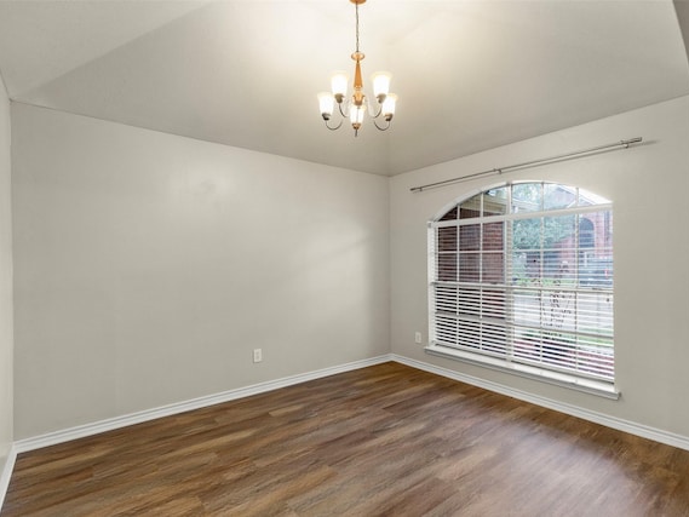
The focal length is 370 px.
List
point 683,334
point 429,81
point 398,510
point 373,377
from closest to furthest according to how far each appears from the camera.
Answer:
1. point 398,510
2. point 683,334
3. point 429,81
4. point 373,377

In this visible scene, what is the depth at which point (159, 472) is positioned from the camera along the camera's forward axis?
244 cm

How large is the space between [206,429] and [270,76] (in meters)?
2.98

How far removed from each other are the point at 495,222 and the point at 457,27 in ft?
6.43

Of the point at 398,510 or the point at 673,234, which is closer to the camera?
the point at 398,510

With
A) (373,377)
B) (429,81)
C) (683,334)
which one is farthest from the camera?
(373,377)

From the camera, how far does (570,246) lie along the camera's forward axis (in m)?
3.35

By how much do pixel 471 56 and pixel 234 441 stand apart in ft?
11.6

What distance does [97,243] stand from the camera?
303cm

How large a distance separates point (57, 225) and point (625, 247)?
445 centimetres

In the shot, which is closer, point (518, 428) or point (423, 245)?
point (518, 428)

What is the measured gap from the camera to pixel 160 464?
2.54 m

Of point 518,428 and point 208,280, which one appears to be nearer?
point 518,428

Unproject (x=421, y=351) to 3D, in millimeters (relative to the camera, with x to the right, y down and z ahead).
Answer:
(968, 1164, 4624)

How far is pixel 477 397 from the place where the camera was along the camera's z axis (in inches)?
143

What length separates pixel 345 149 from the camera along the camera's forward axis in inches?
168

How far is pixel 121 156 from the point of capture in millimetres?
3135

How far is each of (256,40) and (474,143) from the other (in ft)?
7.59

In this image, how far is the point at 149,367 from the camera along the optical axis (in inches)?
128

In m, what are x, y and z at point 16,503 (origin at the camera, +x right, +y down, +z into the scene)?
(-1.90, 1.42, 2.16)

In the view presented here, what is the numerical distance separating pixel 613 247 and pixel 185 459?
365 cm

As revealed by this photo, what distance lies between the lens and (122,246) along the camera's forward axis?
314 centimetres

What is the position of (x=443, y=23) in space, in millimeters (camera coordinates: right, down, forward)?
(747, -1766, 2785)
